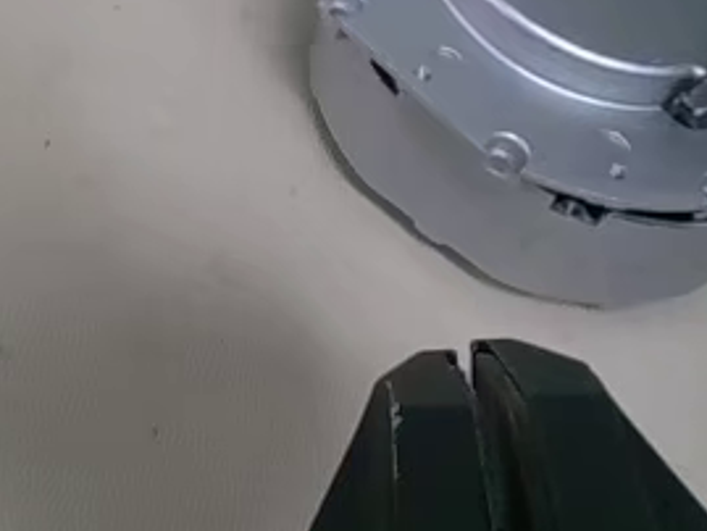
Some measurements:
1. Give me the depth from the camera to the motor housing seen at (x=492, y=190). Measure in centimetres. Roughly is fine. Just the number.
16
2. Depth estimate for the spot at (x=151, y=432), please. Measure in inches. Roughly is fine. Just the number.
6
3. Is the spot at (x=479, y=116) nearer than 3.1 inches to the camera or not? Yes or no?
no
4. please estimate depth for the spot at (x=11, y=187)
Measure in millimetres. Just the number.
160
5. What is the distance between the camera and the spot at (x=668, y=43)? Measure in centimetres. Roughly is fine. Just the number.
16
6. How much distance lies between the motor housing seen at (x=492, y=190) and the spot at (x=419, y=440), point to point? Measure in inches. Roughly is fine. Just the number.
3
